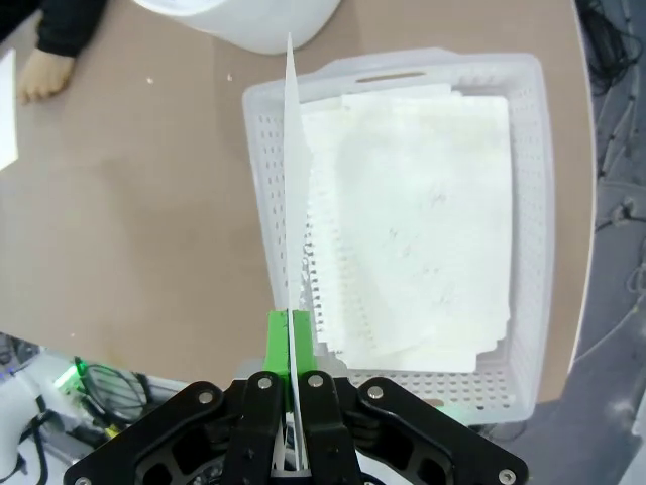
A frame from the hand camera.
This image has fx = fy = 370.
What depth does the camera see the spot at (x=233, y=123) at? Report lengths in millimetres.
333 millimetres
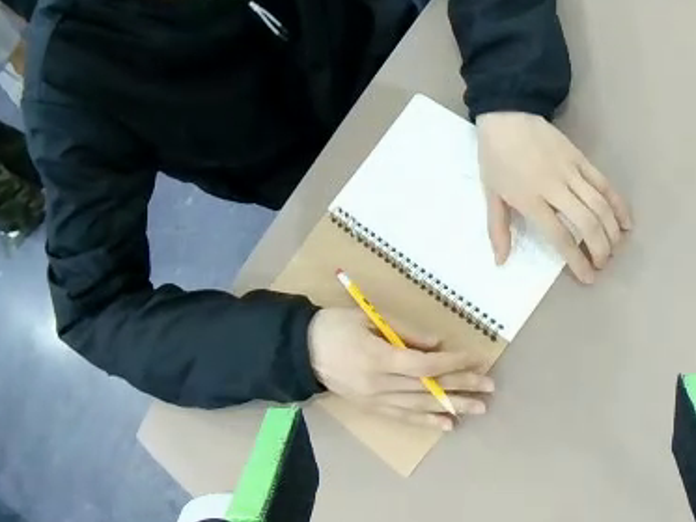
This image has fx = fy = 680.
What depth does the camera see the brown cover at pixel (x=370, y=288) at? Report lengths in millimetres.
588 millimetres
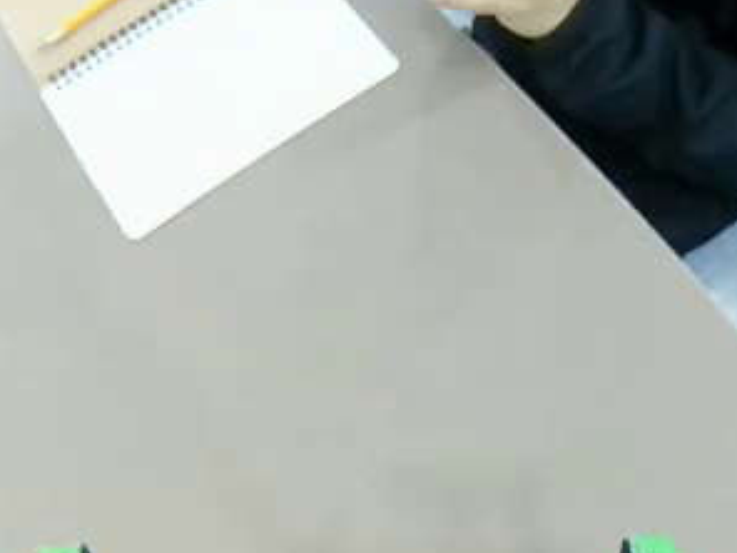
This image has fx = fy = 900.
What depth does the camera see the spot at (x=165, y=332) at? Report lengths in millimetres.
544 millimetres
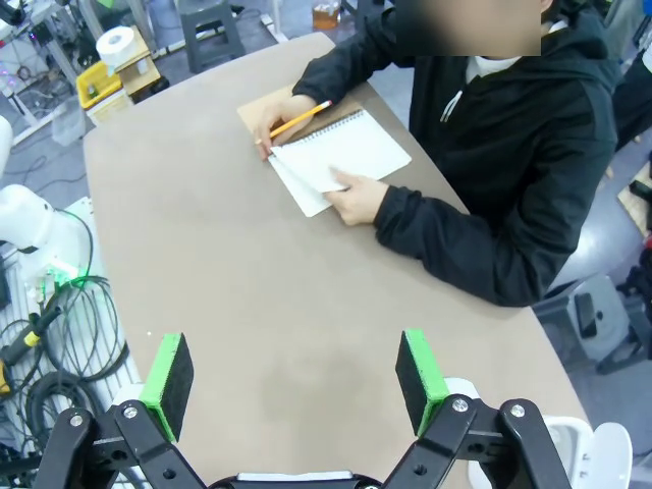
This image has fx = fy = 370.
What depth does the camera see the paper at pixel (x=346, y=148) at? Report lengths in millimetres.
634 millimetres
